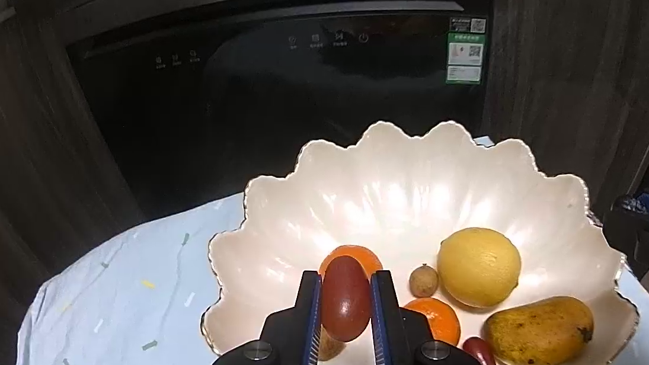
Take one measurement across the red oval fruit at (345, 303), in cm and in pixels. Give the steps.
Physical size ≈ 3.0 cm
Opposite edges: (345, 256), (345, 342)
Size in the image = 342 − 256 = 86 px
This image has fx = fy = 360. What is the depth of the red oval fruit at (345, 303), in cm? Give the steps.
Depth = focal length × physical size ÷ size in the image = 360 × 3.0 ÷ 86 = 12.6 cm
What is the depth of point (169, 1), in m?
0.360
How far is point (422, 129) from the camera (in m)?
0.468
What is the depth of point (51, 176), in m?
0.437
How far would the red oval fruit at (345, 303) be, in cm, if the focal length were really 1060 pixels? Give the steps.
Depth = focal length × physical size ÷ size in the image = 1060 × 3.0 ÷ 86 = 37.0 cm
